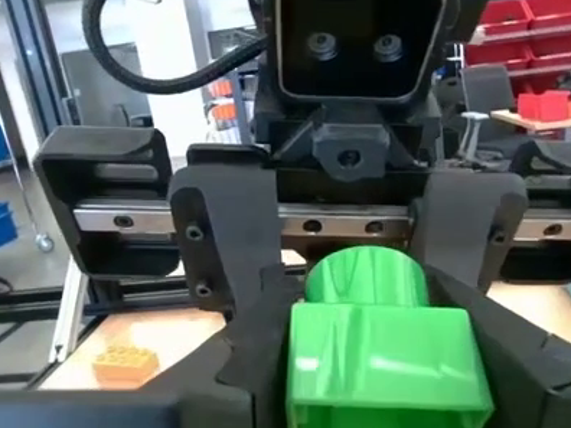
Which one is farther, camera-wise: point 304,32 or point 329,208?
point 329,208

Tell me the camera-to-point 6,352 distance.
around 24.6 in

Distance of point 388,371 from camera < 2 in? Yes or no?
no

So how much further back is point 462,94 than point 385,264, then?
around 118.7 in

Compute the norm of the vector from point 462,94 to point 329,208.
around 129.5 in

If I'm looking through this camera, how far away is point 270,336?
around 2.9 in

